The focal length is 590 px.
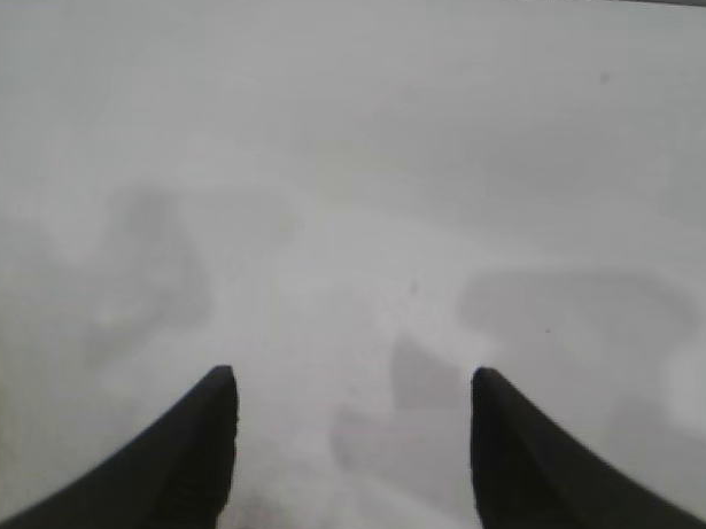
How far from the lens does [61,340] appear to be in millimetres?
310

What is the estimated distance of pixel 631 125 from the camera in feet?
0.783

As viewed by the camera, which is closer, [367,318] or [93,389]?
[367,318]

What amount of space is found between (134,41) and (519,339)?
0.267 meters

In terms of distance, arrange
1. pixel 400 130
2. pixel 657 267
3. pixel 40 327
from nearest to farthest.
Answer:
1. pixel 657 267
2. pixel 400 130
3. pixel 40 327

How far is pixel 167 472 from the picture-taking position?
82 millimetres

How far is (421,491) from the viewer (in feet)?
0.774

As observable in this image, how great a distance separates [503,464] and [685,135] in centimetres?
18.8

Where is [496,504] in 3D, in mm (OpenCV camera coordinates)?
(25, 42, 104)

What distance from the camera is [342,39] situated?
0.961 feet

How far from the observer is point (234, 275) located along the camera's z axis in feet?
0.931

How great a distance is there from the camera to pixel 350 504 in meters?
0.244

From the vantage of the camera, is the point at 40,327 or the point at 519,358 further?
the point at 40,327

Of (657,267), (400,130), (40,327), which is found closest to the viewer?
(657,267)

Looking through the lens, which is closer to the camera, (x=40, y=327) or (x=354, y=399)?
(x=354, y=399)

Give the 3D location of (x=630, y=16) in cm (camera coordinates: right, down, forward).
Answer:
(11.7, -10.5, 24.9)

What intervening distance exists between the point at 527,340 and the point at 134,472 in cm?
18.1

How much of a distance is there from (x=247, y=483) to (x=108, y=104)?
219mm

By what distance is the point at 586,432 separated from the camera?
22.1 cm

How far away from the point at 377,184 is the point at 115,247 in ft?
0.474

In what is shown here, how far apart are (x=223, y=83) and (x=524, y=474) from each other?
0.271 meters

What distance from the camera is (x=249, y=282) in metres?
0.280

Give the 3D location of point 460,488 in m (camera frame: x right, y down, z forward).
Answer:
(0.042, 0.087, 0.231)
